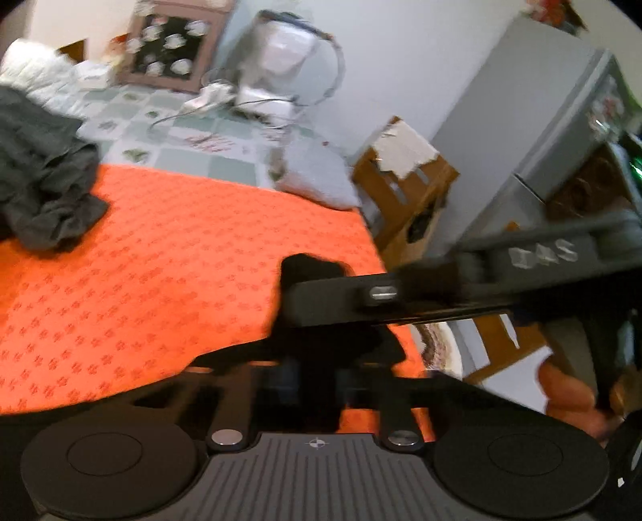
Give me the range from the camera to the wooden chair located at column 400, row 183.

108.6 centimetres.

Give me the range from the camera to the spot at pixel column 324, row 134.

116.0 centimetres.

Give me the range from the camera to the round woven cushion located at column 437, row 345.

96.5 centimetres.

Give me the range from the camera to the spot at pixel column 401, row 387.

8.6 centimetres.

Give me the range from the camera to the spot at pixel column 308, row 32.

57.3 centimetres.

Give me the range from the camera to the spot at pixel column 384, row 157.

113.1 centimetres.

